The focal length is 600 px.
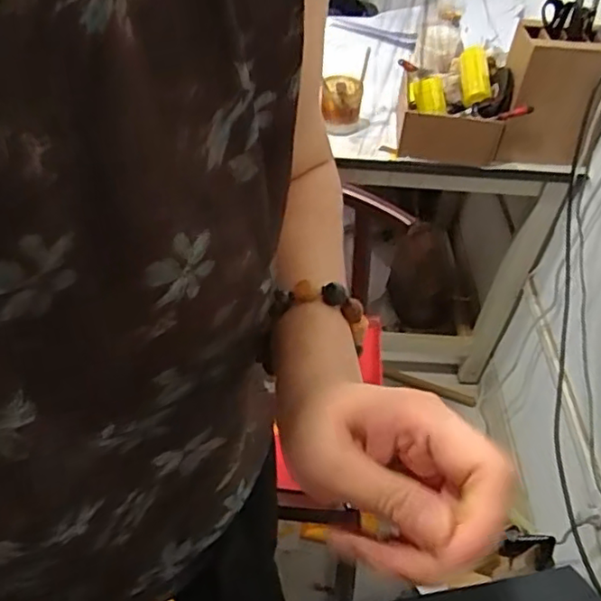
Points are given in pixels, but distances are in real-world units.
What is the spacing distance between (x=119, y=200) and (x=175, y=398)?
109mm

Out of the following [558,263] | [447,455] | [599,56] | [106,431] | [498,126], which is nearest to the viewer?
[447,455]

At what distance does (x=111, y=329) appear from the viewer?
247 mm

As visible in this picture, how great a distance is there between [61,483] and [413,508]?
156mm

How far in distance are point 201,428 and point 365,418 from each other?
11.1cm

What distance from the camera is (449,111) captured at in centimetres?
112.9

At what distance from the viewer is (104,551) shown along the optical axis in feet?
1.114

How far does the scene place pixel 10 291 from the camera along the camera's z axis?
0.211 m

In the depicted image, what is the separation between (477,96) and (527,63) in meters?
0.099

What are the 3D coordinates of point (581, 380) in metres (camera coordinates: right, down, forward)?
(0.507, 0.144, 1.085)

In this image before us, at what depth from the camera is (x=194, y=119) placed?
236mm

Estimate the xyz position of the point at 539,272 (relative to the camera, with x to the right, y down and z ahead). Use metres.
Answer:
(0.532, -0.063, 1.341)

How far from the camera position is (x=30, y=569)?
31.5 cm

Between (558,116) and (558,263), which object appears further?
(558,263)

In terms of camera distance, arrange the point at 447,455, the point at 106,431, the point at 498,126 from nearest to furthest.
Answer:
the point at 447,455
the point at 106,431
the point at 498,126

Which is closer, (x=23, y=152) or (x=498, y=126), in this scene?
(x=23, y=152)

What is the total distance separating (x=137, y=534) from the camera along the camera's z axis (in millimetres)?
355

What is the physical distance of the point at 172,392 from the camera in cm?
28.7

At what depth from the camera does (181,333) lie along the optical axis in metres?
0.268

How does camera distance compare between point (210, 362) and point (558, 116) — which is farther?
point (558, 116)

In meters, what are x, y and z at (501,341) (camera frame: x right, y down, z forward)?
(0.498, 0.102, 1.492)

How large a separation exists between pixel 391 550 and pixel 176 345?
0.413ft

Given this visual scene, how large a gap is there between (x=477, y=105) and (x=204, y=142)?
99.9 cm
